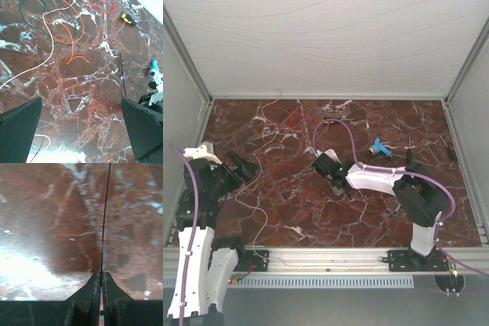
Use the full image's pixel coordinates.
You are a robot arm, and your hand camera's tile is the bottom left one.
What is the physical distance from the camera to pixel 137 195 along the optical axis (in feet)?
0.45

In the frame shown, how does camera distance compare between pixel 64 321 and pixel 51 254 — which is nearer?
pixel 64 321

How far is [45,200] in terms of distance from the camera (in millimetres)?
129

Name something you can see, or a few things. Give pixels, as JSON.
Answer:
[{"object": "zip tie", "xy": [104, 213]}]

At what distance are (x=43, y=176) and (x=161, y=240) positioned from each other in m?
0.12

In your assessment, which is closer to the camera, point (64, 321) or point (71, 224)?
point (64, 321)

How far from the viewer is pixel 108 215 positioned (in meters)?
0.14

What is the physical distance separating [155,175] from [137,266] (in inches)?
3.22

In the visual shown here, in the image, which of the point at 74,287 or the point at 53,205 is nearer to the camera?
the point at 53,205

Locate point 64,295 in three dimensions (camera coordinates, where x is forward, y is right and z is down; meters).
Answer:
(0.160, -0.016, 0.048)

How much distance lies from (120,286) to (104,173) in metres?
0.10

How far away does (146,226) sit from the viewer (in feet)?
0.48

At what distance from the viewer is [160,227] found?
0.15 m

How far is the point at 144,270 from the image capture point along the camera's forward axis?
16.2 cm

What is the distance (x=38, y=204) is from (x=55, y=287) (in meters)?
0.07

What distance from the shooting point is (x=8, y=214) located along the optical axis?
0.13 meters

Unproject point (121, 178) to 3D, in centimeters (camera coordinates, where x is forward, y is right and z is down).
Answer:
(13.0, 3.1, -5.1)

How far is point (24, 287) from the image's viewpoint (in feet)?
0.50
